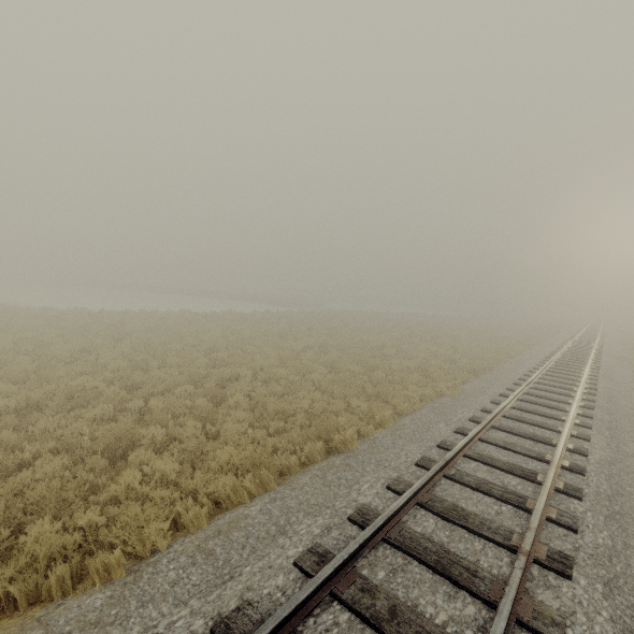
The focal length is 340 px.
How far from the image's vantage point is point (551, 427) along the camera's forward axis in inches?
346

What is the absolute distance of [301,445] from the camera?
781 cm

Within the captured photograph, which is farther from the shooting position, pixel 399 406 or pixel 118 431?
pixel 399 406

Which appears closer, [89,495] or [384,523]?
[384,523]

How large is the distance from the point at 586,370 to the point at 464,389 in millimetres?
7847

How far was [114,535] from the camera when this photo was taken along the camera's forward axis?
4453 mm

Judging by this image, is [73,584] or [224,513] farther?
[224,513]

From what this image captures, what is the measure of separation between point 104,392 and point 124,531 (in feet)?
22.1

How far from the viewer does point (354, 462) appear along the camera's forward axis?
6.72m

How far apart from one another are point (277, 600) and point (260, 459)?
275 centimetres

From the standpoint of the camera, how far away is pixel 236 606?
3420 millimetres

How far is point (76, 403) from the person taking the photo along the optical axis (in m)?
8.87

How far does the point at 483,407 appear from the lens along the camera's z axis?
9888mm

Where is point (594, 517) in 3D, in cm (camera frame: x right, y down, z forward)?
(434, 314, 531)

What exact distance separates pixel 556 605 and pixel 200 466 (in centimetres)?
579

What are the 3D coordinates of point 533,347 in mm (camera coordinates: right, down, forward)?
(16449, 2371, 25782)

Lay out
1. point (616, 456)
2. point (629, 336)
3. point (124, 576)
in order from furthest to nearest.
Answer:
point (629, 336) > point (616, 456) > point (124, 576)

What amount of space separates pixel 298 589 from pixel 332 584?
14.7 inches

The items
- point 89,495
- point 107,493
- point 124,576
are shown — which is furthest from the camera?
point 89,495

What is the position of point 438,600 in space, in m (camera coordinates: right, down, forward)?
(1.31, 3.04, 3.70)
